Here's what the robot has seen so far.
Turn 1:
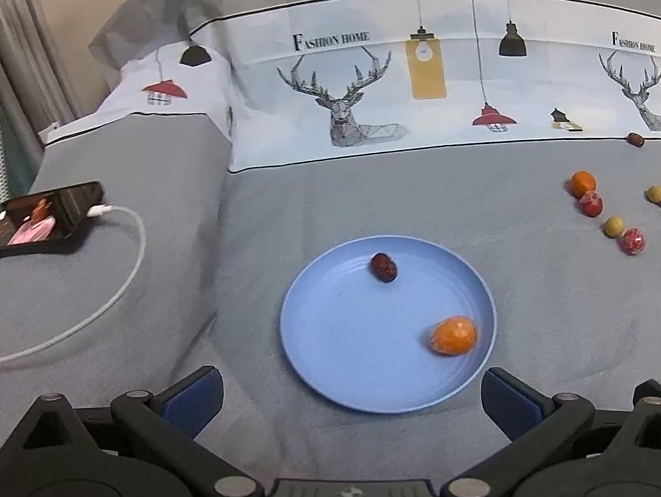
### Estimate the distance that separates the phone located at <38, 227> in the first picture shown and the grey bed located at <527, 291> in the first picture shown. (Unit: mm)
476 millimetres.

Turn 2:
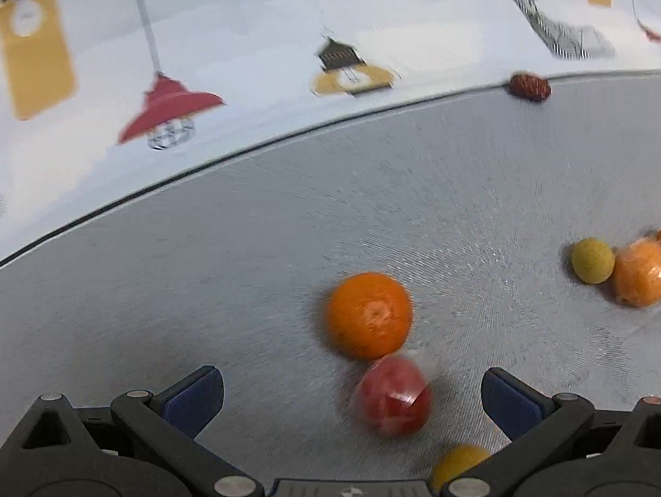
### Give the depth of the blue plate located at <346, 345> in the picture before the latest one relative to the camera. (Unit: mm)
363 millimetres.

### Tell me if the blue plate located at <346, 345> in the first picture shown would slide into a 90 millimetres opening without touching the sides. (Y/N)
N.

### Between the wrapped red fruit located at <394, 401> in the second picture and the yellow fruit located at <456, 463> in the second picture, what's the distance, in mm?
36 millimetres.

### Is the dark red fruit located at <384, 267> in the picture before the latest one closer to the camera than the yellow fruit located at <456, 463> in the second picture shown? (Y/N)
N.

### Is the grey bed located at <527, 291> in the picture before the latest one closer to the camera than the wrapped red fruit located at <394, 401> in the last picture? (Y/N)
N.

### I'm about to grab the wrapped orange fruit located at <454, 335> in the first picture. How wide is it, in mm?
43 millimetres.

